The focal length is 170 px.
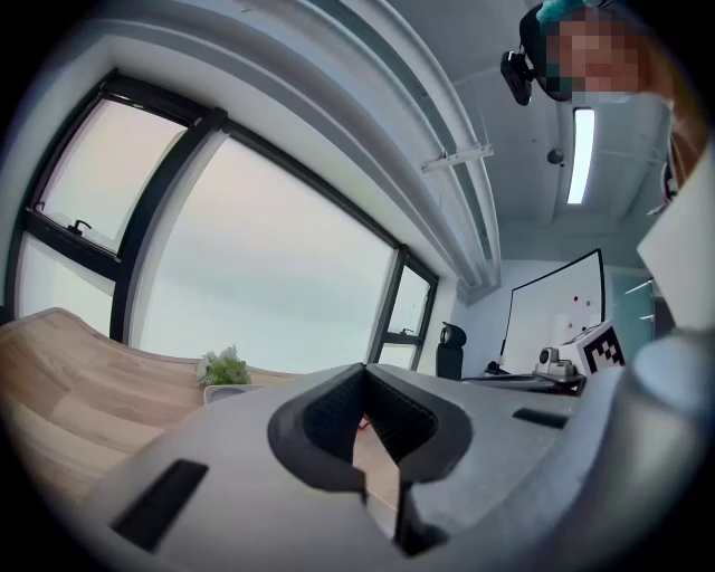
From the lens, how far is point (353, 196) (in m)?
1.041

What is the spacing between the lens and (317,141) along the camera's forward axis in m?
0.654

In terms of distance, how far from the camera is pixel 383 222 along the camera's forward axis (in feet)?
4.172

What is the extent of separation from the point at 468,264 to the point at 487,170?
125.1 cm

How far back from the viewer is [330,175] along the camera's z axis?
2.951 ft

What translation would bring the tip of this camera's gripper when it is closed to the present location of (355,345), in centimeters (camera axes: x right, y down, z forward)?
(-2.5, 45.5, 121.0)

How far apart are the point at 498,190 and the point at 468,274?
1.293m

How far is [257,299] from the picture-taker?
2.690 feet

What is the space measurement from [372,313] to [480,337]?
6.697 ft

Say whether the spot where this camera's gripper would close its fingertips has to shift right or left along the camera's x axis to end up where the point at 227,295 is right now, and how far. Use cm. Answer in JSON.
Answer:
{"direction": "left", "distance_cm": 65.8}

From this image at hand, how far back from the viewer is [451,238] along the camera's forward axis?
152.6 cm

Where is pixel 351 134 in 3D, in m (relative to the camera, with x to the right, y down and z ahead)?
(-0.035, -0.794, 0.723)

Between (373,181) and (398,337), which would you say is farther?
(398,337)

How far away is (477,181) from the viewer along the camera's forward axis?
79.8 cm

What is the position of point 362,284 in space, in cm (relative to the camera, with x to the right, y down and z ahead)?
(3.7, 0.7, 131.7)

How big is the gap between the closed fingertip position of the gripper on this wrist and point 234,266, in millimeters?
891

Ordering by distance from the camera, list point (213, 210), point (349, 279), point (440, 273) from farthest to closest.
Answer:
1. point (440, 273)
2. point (349, 279)
3. point (213, 210)

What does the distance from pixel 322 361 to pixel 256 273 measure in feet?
2.428

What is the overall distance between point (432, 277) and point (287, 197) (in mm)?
1811

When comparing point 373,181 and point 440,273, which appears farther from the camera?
point 440,273

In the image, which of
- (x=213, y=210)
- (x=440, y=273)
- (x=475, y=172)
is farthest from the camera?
(x=440, y=273)

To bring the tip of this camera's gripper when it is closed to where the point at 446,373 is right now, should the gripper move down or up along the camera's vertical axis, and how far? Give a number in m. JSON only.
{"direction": "down", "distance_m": 0.517}

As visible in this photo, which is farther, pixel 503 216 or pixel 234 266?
pixel 503 216

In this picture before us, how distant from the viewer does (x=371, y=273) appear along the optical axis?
1377 mm

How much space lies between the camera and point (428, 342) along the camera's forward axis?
193.2cm

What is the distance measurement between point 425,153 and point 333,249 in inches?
32.03

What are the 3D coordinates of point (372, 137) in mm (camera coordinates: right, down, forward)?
(83, -826, 776)
